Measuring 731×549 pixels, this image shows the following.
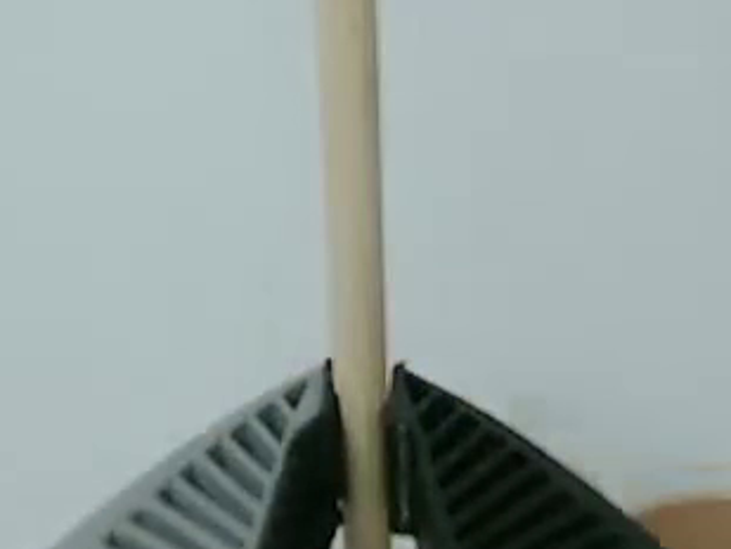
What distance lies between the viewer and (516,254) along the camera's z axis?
391 mm

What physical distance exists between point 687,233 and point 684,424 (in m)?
0.09

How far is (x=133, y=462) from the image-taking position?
404mm

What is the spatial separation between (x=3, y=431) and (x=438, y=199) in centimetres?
17.6

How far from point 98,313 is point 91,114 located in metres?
0.07

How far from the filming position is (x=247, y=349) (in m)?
0.39

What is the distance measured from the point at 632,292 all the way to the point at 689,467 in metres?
0.09

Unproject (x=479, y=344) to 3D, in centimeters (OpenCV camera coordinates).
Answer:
(4.3, 2.6, 40.7)

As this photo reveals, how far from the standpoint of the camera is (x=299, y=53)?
0.35 metres

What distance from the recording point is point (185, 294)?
1.258 ft

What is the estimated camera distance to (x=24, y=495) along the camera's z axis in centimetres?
40.6

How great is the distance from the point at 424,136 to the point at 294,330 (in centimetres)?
8.6

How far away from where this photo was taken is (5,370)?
0.39 meters

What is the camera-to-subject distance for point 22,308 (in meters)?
0.38

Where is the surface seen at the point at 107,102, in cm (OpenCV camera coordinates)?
(-8.4, -5.6, 35.1)

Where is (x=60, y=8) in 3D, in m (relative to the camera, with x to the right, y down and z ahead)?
(-0.095, -0.083, 0.333)

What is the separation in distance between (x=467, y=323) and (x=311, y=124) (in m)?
0.10

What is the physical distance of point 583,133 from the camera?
37.0 centimetres
